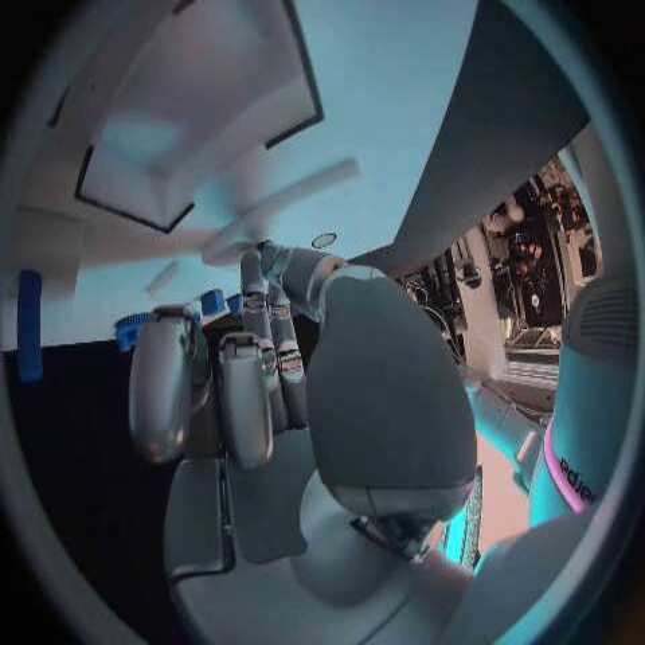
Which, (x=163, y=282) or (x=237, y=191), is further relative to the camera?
(x=163, y=282)

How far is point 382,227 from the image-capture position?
17.4cm

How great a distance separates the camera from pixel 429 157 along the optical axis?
0.087 m

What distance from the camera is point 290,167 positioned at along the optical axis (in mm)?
72

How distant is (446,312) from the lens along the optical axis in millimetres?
530

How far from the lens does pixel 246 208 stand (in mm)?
87

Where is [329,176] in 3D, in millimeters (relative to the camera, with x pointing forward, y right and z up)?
(87, 6, 63)

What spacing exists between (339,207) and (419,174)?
64 millimetres

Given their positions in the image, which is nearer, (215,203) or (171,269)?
(215,203)

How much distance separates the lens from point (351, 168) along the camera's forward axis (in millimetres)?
86

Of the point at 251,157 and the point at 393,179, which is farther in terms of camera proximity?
the point at 393,179

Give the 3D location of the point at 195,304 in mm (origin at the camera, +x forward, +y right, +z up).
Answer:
(176, -138, 16)

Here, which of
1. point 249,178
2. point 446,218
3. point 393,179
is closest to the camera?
point 249,178

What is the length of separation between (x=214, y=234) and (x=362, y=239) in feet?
0.484

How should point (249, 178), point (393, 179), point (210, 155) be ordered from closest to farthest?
1. point (210, 155)
2. point (249, 178)
3. point (393, 179)

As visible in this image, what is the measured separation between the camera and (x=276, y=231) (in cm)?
11.7

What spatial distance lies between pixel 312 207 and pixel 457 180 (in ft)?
0.451

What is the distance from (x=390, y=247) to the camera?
0.843 ft

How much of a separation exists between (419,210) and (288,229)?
14.0 cm

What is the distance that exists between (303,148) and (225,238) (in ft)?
0.220

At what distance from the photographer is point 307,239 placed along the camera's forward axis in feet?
0.470

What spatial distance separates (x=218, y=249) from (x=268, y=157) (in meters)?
0.069

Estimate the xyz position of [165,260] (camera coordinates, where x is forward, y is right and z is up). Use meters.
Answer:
(0.093, -0.101, 0.033)
